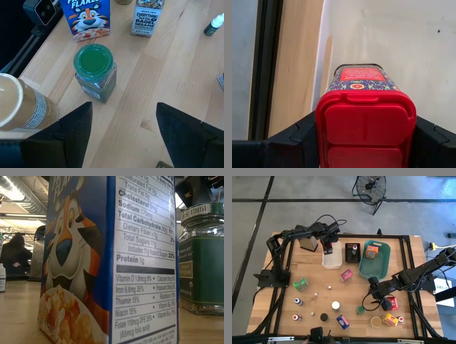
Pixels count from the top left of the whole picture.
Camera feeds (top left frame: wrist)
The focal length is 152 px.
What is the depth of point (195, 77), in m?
0.274
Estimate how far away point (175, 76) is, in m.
0.275
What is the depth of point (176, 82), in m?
0.270
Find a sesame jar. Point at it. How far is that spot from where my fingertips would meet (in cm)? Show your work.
Where the fingertips would meet: at (126, 109), depth ~ 10.9 cm
Sesame jar: at (146, 17), depth ~ 25.0 cm
Ahead = object depth - fingertip depth = 25.0 - 10.9 = 14.1 cm
Right of the fingertips ~ 4.8 cm
Down from the fingertips ~ -12.9 cm
Total distance = sqrt(ahead**2 + right**2 + down**2) = sqrt(14.1**2 + 4.8**2 + (-12.9)**2) = 19.7 cm
